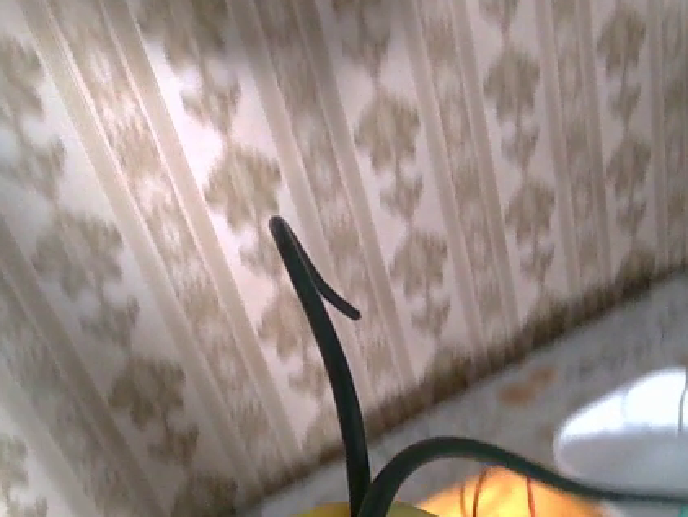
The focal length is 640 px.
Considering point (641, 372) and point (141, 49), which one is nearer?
point (141, 49)

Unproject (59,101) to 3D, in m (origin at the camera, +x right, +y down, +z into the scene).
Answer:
(-0.205, -0.112, 0.467)

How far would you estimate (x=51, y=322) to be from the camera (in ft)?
1.65

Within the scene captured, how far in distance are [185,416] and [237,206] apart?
19.7cm

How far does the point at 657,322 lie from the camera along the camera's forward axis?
702mm

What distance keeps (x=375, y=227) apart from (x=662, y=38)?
14.97 inches

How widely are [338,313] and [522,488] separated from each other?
9.16 inches

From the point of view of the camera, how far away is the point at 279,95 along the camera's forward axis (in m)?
0.53

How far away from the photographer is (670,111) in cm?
71.9

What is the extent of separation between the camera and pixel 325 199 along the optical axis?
0.57 metres

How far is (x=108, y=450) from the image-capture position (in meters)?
0.55

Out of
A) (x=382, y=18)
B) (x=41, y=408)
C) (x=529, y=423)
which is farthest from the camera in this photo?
(x=529, y=423)

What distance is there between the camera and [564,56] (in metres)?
0.64

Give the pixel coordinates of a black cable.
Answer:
(346, 387)

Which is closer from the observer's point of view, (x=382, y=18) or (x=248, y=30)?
(x=248, y=30)

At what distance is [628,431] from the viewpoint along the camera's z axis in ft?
1.75

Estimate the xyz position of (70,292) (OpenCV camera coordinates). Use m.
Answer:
(-0.216, 0.028, 0.503)

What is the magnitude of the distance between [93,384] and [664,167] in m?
0.66
